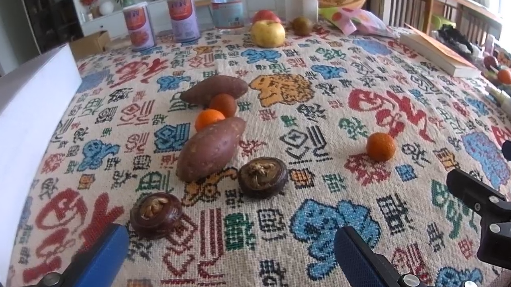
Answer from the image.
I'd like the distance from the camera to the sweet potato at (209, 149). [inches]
8.3
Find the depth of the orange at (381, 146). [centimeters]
21.0
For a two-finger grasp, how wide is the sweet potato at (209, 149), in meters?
0.038
